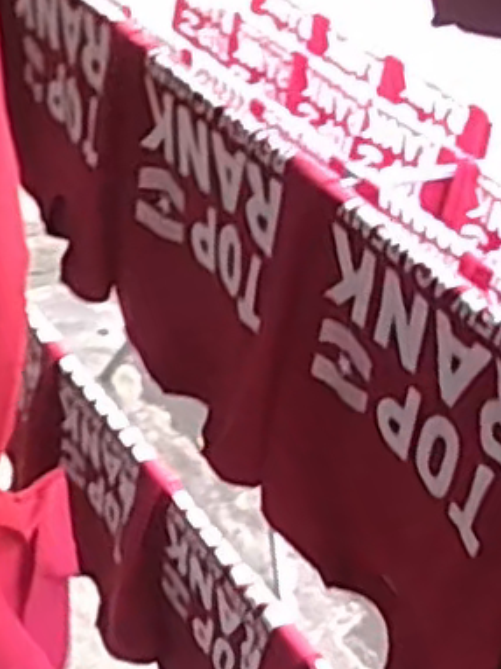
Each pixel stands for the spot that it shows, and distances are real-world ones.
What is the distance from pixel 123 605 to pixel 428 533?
74.9 cm

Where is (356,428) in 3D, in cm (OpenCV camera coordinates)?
(8.9, 7.9, 84.0)

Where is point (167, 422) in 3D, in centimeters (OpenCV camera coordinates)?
(-19.8, 21.4, 240.9)

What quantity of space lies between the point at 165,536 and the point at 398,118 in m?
1.453

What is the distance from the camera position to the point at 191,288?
3.350 feet

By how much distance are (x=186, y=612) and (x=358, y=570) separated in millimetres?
466

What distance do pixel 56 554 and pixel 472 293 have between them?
32.3 cm

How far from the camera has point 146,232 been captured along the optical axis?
3.477ft

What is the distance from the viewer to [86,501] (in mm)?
1486

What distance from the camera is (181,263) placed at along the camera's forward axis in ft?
3.370

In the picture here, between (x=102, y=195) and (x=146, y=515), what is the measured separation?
0.446 metres

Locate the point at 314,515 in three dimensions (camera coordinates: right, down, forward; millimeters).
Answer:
(60, 171, 931)

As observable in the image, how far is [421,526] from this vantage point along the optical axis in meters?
0.780

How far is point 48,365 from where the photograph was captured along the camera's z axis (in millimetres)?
1496

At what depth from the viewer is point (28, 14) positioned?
1.168m

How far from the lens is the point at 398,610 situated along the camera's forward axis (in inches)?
33.22

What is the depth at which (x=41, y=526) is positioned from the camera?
1.703 feet
